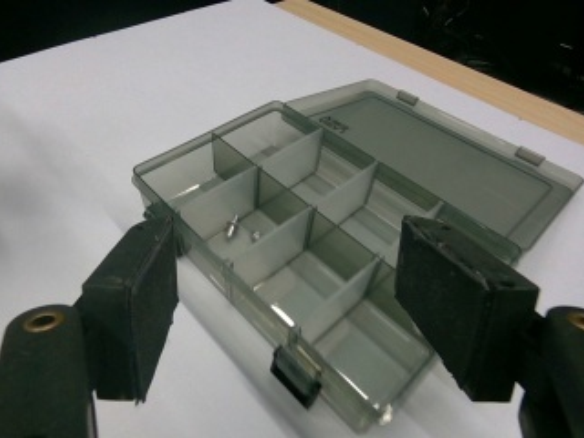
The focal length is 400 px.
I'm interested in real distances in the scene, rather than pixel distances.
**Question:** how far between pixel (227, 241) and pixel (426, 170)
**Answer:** 0.172 m

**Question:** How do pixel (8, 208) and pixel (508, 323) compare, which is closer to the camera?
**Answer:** pixel (508, 323)

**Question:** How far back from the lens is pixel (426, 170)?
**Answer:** 0.328 m

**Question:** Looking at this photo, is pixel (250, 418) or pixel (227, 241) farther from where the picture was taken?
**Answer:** pixel (227, 241)

